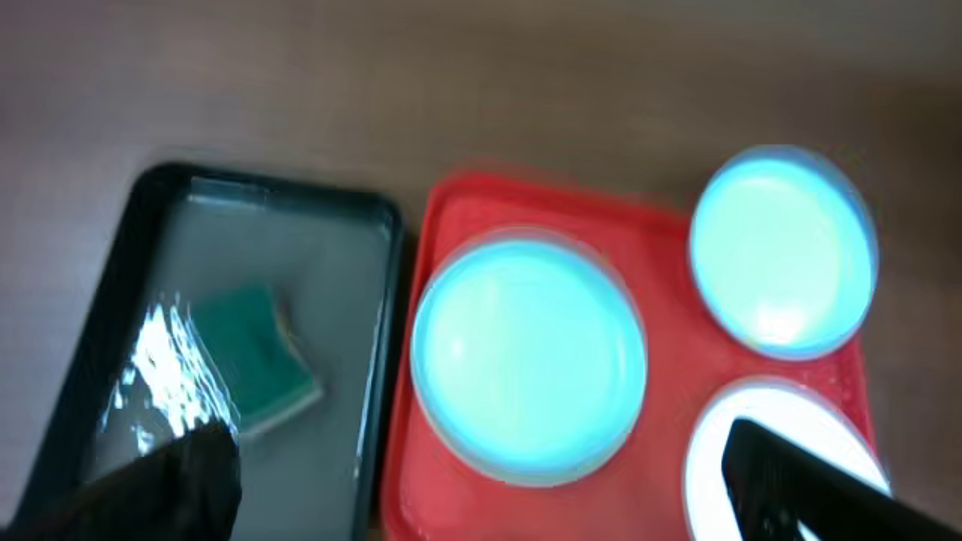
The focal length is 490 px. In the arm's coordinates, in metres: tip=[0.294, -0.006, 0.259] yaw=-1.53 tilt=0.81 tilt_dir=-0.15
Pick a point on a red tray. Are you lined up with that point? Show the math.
Red tray: at (442, 502)
Going straight down, the gripper lands at: (403, 443)
Offset right in the picture ≈ 0.029 m
Offset up in the picture ≈ -0.039 m
Picture right, in the arm's axes = (cos(yaw), sin(yaw)) = (cos(-1.53), sin(-1.53)) = (0.041, -0.999)
Picture up, in the arm's axes = (-sin(yaw), cos(yaw)) = (0.999, 0.041)
Move = offset right · picture right + offset up · picture up = 0.029 · (0.041, -0.999) + (-0.039) · (0.999, 0.041) = (-0.038, -0.031) m
Goal = tip + move = (0.294, -0.006) + (-0.038, -0.031) = (0.256, -0.037) m
Distance to move = √((-0.038)² + (-0.031)²) = 0.049 m
Lined up (within 0.02 m)? 0.049 ≥ 0.02, so no
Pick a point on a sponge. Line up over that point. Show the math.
Sponge: at (238, 320)
Going straight down, the gripper lands at: (403, 443)
Offset right in the picture ≈ -0.118 m
Offset up in the picture ≈ 0.078 m
Picture right, in the arm's axes = (cos(yaw), sin(yaw)) = (cos(-1.53), sin(-1.53)) = (0.041, -0.999)
Picture up, in the arm's axes = (-sin(yaw), cos(yaw)) = (0.999, 0.041)
Move = offset right · picture right + offset up · picture up = -0.118 · (0.041, -0.999) + 0.078 · (0.999, 0.041) = (0.073, 0.121) m
Goal = tip + move = (0.294, -0.006) + (0.073, 0.121) = (0.367, 0.115) m
Distance to move = √(0.073² + 0.121²) = 0.141 m
Already lined up (within 0.02 m)? 0.141 ≥ 0.02, so no
